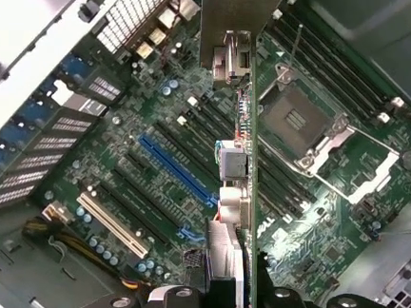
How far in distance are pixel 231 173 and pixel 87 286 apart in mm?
245

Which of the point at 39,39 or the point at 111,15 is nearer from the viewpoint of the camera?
the point at 111,15

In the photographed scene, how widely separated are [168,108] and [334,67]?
0.169m

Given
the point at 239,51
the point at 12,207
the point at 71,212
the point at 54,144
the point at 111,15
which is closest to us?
the point at 239,51

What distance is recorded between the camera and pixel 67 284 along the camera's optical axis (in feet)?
0.997

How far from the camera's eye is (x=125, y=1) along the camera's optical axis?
0.891ft

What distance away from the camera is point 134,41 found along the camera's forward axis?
344 millimetres

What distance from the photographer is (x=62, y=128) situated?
0.976 feet

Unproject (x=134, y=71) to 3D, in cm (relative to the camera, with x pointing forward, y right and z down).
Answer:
(36.8, -7.0, -8.1)

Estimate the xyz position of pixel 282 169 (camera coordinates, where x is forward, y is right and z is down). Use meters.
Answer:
(0.374, 0.076, 0.016)

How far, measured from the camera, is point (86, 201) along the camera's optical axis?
359 mm

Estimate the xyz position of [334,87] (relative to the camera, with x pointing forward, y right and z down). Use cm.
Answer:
(37.1, 12.8, -6.7)

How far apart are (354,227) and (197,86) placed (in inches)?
8.41

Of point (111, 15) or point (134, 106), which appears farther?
point (134, 106)

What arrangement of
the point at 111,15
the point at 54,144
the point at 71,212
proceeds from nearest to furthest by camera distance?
1. the point at 111,15
2. the point at 54,144
3. the point at 71,212

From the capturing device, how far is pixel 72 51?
0.251 meters

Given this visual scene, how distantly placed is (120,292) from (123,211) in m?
0.077

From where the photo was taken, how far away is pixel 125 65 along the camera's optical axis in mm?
353

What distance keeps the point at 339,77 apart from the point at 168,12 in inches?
6.98

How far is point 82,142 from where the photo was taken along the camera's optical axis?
37.1 centimetres

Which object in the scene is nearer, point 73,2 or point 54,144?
point 54,144

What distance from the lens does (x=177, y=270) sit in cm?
37.5

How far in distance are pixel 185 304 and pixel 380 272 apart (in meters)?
0.360
